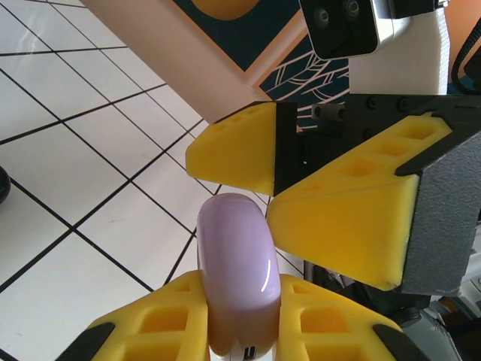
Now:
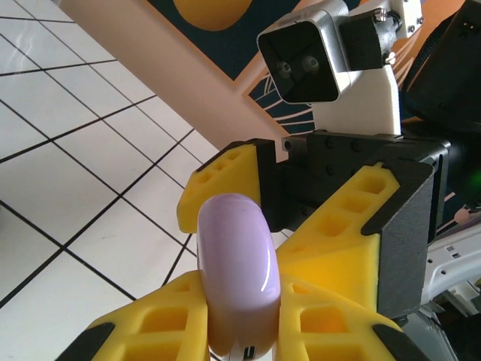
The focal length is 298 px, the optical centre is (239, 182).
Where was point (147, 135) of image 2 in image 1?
[157, 122]
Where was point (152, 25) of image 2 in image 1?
[164, 12]
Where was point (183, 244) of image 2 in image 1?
[191, 231]
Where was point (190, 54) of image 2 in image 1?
[201, 43]
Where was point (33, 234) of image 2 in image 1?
[43, 213]
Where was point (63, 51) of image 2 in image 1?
[74, 35]
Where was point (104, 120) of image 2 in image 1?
[115, 105]
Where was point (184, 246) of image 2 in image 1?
[193, 234]
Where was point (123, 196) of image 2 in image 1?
[133, 181]
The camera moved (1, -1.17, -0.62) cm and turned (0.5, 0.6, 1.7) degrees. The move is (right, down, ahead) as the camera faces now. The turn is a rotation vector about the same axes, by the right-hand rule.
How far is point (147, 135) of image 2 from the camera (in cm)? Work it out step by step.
Match in image 1: (157, 122)
Lens distortion: small
Corrected for the turn = (157, 122) rotated by (-0.5, -0.6, -1.7) degrees = (152, 127)
Disparity in y = 127 - 135 = -8 px, too small to triangulate
Depth: about 48.3 cm
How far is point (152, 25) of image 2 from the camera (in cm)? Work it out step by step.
Match in image 1: (164, 12)
Lens distortion: small
Corrected for the turn = (164, 12) rotated by (-0.5, -0.6, -1.7) degrees = (156, 17)
Disparity in y = 17 - 25 = -8 px, too small to triangulate
Depth: about 61.6 cm
